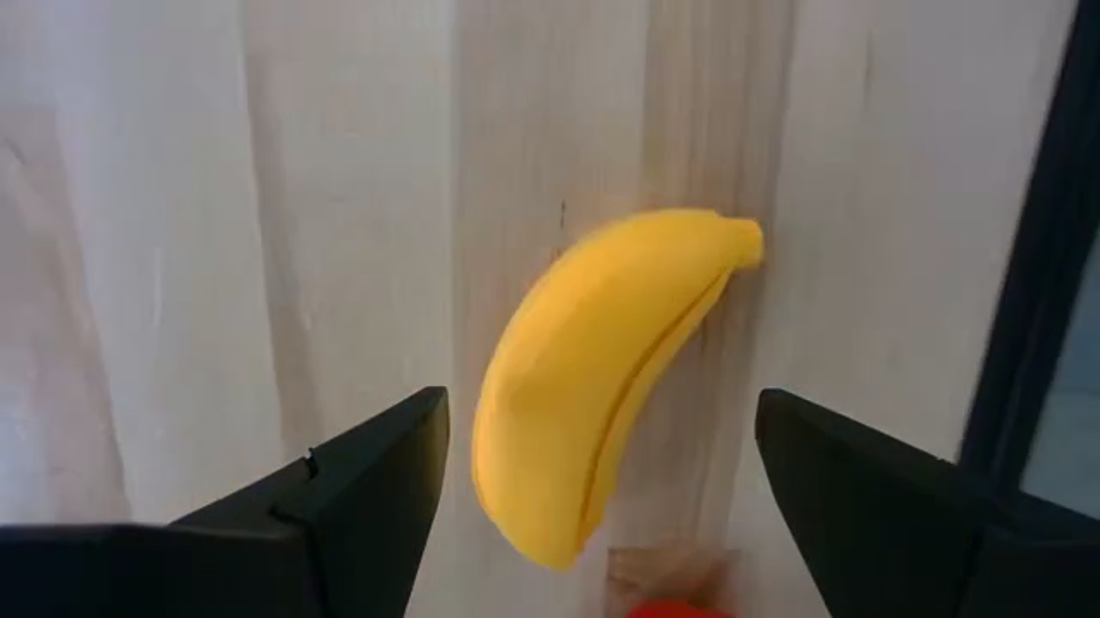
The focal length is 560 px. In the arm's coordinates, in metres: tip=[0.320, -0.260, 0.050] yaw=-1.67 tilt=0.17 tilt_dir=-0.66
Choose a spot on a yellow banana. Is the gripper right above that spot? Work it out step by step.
Yellow banana: at (593, 378)
Going straight down, the gripper lands at: (592, 382)
Error right in the picture ≈ 0.001 m
Error up in the picture ≈ 0.001 m
Picture right, in the arm's axes = (cos(yaw), sin(yaw)) = (cos(-1.67), sin(-1.67)) = (-0.099, -0.995)
Picture up, in the arm's axes = (-sin(yaw), cos(yaw)) = (0.995, -0.099)
Move = error right * picture right + error up * picture up = 0.001 * (-0.099, -0.995) + 0.001 * (0.995, -0.099) = (0.001, -0.001) m
New position = tip + move = (0.320, -0.260) + (0.001, -0.001) = (0.321, -0.261) m
Distance to move = sqrt(0.001^2 + (-0.001)^2) = 0.001 m
Lined up (within 0.02 m)? 0.001 < 0.02, so yes
